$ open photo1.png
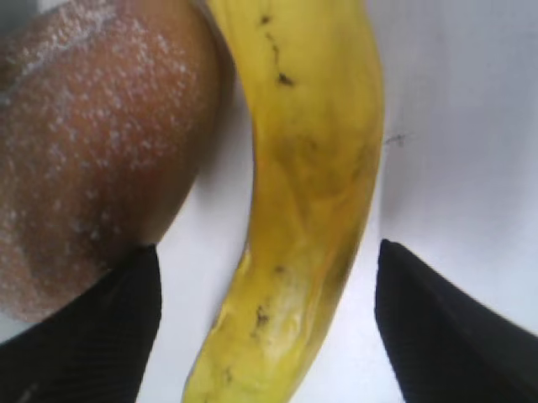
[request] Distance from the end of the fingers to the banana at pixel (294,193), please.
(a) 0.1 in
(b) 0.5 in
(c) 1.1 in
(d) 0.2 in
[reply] (c)
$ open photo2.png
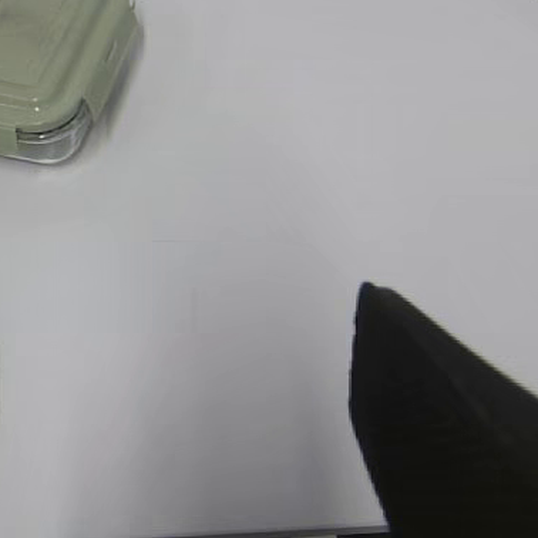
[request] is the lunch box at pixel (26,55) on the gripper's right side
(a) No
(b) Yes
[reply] (a)
